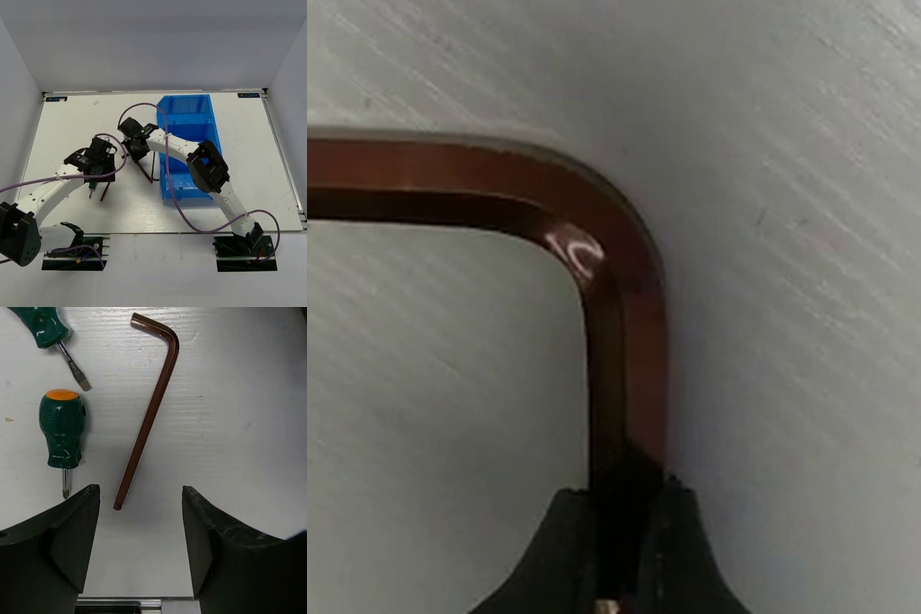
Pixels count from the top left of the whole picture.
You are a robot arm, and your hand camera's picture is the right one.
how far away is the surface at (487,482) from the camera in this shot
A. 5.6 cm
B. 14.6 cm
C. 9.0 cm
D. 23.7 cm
B. 14.6 cm
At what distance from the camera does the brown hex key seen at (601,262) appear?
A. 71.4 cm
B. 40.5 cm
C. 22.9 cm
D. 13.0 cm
D. 13.0 cm
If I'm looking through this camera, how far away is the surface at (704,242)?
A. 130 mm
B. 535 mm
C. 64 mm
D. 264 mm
A. 130 mm
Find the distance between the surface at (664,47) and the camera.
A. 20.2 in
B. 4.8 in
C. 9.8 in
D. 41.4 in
B. 4.8 in
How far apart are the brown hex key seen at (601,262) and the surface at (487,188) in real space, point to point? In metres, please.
0.016 m
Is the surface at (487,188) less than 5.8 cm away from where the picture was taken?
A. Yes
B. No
B. No
